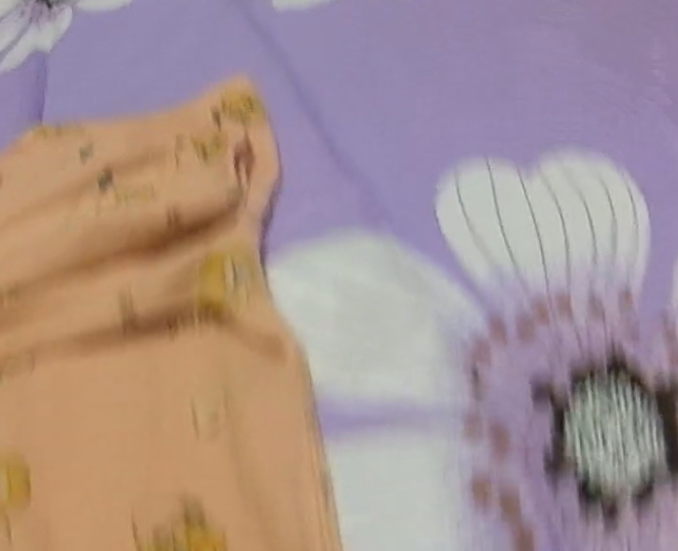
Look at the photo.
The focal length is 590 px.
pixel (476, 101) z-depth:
0.282 meters
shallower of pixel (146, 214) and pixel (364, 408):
Pixel (364, 408)
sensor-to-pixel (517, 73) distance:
0.304 meters
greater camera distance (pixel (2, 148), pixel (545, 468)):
Pixel (2, 148)
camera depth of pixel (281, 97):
0.302 meters
